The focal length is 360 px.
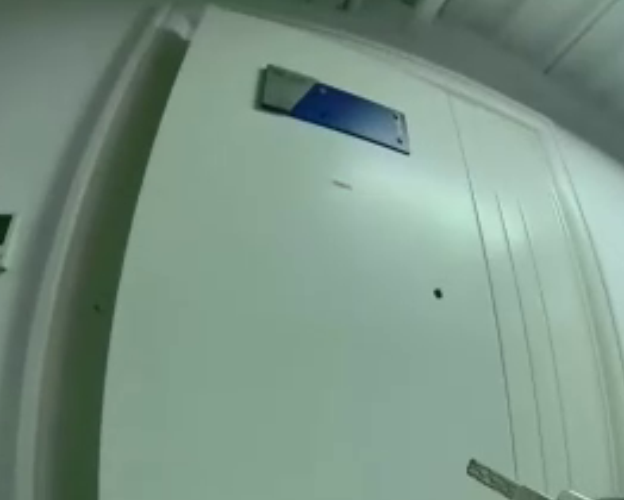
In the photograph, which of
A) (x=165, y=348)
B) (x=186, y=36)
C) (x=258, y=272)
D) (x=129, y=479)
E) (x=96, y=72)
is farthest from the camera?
(x=186, y=36)

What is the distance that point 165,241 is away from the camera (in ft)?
1.349

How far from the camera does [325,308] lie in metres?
0.438

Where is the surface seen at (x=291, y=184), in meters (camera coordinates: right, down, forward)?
(-0.028, -0.091, 0.511)

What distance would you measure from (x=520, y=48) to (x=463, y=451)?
144.7cm

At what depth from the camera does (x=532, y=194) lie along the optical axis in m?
0.755

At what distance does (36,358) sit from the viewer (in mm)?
355

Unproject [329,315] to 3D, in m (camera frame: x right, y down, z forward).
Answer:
(0.021, 0.080, 0.436)

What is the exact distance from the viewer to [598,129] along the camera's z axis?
118.5 centimetres

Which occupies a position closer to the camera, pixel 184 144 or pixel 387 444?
pixel 387 444

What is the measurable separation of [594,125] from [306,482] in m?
1.604

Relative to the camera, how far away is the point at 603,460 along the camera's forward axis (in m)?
0.476

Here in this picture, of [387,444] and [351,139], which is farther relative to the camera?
[351,139]

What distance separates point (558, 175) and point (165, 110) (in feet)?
2.998

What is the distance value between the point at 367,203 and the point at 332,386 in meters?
0.282

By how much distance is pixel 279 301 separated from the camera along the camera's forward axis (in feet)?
1.387

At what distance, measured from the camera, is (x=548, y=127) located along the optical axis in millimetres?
964

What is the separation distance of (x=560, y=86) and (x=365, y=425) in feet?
5.126

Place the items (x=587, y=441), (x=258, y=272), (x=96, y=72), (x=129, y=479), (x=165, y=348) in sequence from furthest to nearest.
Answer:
(x=96, y=72)
(x=587, y=441)
(x=258, y=272)
(x=165, y=348)
(x=129, y=479)

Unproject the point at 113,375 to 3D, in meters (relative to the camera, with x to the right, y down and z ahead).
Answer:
(-0.201, 0.115, 0.323)

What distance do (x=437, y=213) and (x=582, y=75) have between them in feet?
4.254

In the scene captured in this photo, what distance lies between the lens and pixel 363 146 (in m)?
0.603

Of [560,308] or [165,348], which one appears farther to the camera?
[560,308]
